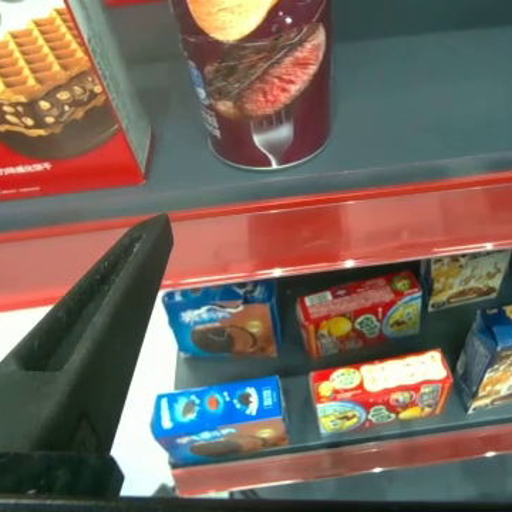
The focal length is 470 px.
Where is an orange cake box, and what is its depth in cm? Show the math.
Position in the image: (370, 393)
Endpoints: (315, 404), (451, 379)
Span in pixels = √((451 - 315)² + (404 - 379)²) = 138 px
Physical span ≈ 13.2 cm
Depth = focal length · physical span / span in pixels = 470 · 13.2 / 138 = 45.0 cm
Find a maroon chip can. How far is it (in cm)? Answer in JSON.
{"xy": [256, 41], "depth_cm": 17.0}
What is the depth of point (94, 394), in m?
0.085
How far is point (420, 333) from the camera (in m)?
0.553
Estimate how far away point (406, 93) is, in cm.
24.8
